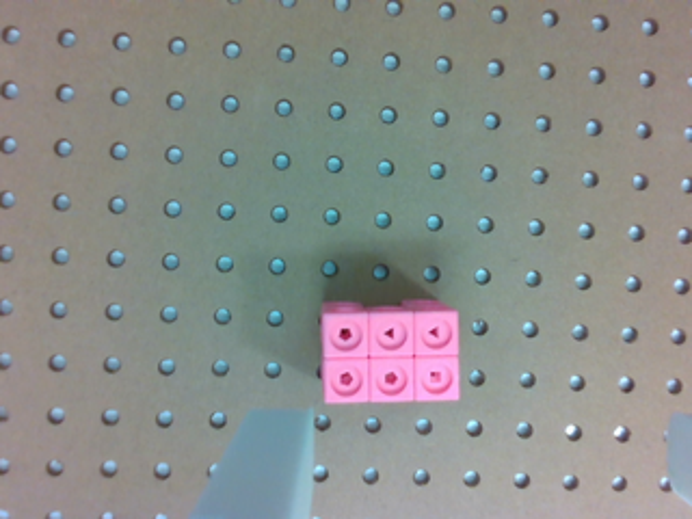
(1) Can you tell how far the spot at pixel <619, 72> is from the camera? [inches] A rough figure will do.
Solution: 13 in.
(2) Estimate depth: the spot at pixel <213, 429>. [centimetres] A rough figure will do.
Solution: Close to 32 cm.
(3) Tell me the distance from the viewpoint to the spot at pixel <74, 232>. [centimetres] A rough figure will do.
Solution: About 31 cm.
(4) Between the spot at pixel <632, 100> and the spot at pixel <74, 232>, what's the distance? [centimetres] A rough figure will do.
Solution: It's about 28 cm.
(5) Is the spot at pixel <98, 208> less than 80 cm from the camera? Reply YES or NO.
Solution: YES
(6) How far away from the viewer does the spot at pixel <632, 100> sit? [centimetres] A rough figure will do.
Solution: 33 cm or so.
